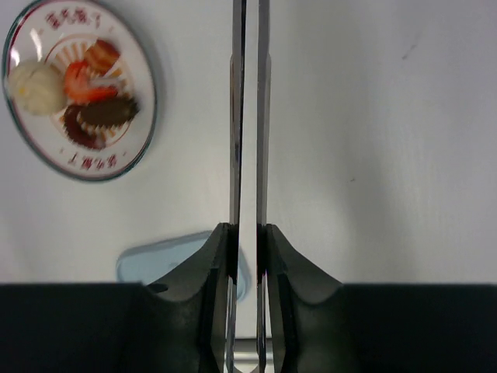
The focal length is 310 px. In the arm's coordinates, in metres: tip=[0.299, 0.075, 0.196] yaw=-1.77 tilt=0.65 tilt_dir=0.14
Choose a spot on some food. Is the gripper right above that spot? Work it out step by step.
Food: at (35, 85)
Spot straight below the gripper: (293, 164)
Offset right in the image ≈ -0.274 m
Offset up in the image ≈ 0.083 m
Image right, in the arm's axes = (cos(yaw), sin(yaw)) = (cos(-1.77), sin(-1.77)) = (-0.198, -0.980)
Image up, in the arm's axes = (-sin(yaw), cos(yaw)) = (0.980, -0.198)
Move = offset right × image right + offset up × image up = -0.274 × (-0.198, -0.980) + 0.083 × (0.980, -0.198) = (0.136, 0.252) m
Goal = tip + move = (0.299, 0.075) + (0.136, 0.252) = (0.435, 0.327) m
Distance to move = √(0.136² + 0.252²) = 0.286 m
Lined up (within 0.02 m)? 0.286 ≥ 0.02, so no
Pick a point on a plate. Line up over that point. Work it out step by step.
Plate: at (52, 33)
Spot straight below the gripper: (293, 164)
Offset right in the image ≈ -0.266 m
Offset up in the image ≈ 0.140 m
Image right, in the arm's axes = (cos(yaw), sin(yaw)) = (cos(-1.77), sin(-1.77)) = (-0.198, -0.980)
Image up, in the arm's axes = (-sin(yaw), cos(yaw)) = (0.980, -0.198)
Move = offset right × image right + offset up × image up = -0.266 × (-0.198, -0.980) + 0.140 × (0.980, -0.198) = (0.190, 0.233) m
Goal = tip + move = (0.299, 0.075) + (0.190, 0.233) = (0.489, 0.308) m
Distance to move = √(0.190² + 0.233²) = 0.301 m
Lined up to begin with (within 0.02 m)? 0.301 ≥ 0.02, so no
